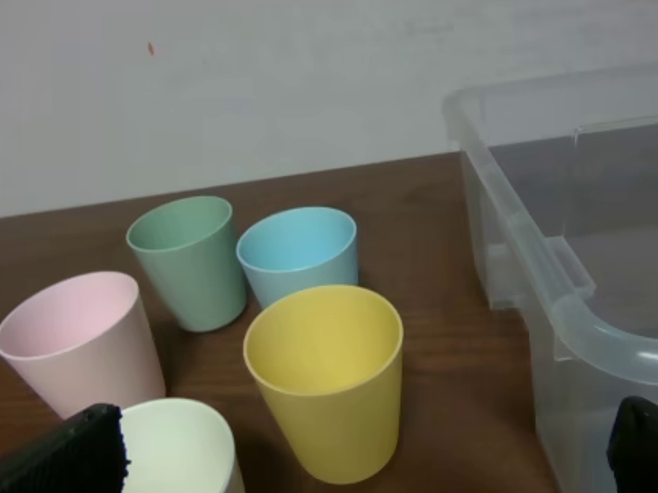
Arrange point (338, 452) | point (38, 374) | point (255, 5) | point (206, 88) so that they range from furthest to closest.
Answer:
point (206, 88), point (255, 5), point (38, 374), point (338, 452)

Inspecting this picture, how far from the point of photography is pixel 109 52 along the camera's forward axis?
1.779 feet

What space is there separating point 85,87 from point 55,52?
0.137ft

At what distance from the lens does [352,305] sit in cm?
26.9

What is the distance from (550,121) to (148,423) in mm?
319

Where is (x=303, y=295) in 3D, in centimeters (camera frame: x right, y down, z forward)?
(-1.3, 2.6, 27.4)

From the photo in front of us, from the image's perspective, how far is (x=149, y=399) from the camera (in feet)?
1.057

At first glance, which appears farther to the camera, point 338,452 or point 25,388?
point 25,388

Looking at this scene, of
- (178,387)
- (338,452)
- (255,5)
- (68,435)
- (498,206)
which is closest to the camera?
(68,435)

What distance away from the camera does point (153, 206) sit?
606 mm

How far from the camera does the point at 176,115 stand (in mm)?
575

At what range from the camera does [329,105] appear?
1.850ft

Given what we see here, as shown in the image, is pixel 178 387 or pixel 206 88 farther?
pixel 206 88

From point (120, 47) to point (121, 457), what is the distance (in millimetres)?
536

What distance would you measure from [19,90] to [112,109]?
9.8cm

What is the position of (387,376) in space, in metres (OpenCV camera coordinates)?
(0.027, 0.059, 0.231)

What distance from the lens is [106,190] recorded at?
629mm

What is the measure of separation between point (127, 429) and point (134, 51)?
43.9 cm

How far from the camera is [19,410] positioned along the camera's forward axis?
0.356 metres

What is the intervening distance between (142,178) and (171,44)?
0.537 ft

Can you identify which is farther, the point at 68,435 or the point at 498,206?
the point at 498,206

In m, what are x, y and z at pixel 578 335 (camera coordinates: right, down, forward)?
(0.079, 0.028, 0.157)

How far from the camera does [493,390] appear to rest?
0.299 m
